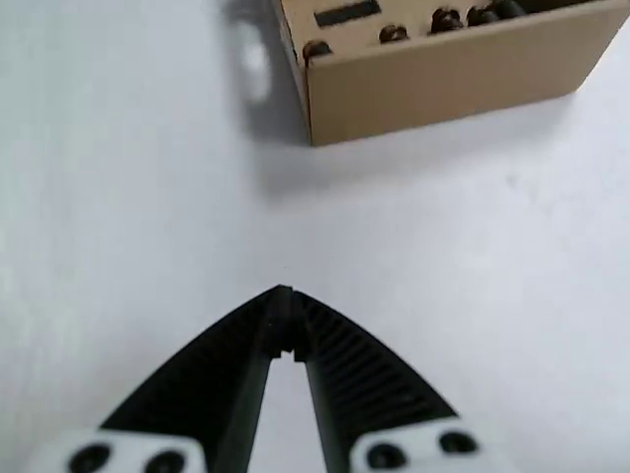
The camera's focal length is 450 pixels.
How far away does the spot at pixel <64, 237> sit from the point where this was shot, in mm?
In camera coordinates, the spot at pixel <64, 237> has a depth of 268 mm.
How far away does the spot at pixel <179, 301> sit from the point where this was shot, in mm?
In camera coordinates, the spot at pixel <179, 301> has a depth of 244 mm.
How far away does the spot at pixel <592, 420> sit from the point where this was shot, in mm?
In camera coordinates, the spot at pixel <592, 420> has a depth of 205 mm.
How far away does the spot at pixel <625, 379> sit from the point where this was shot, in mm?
In camera coordinates, the spot at pixel <625, 379> has a depth of 212 mm.
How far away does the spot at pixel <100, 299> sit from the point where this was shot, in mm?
In camera coordinates, the spot at pixel <100, 299> has a depth of 247 mm.
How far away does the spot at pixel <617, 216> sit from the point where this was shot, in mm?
In camera coordinates, the spot at pixel <617, 216> has a depth of 254 mm.
